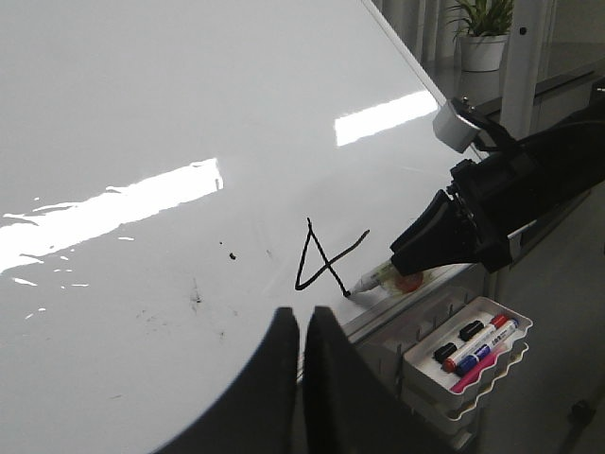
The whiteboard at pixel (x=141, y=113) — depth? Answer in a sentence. The whiteboard at pixel (x=141, y=113) appears at a camera distance of 17.6 inches.
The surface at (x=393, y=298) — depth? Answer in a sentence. The surface at (x=393, y=298) appears at a camera distance of 18.6 inches.
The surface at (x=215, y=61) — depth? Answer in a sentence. The surface at (x=215, y=61) appears at a camera distance of 20.5 inches.
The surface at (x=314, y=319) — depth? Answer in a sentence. The surface at (x=314, y=319) appears at a camera distance of 4.2 inches.
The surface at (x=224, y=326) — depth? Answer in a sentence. The surface at (x=224, y=326) appears at a camera distance of 15.1 inches.
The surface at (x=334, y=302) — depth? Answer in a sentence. The surface at (x=334, y=302) appears at a camera distance of 17.4 inches.
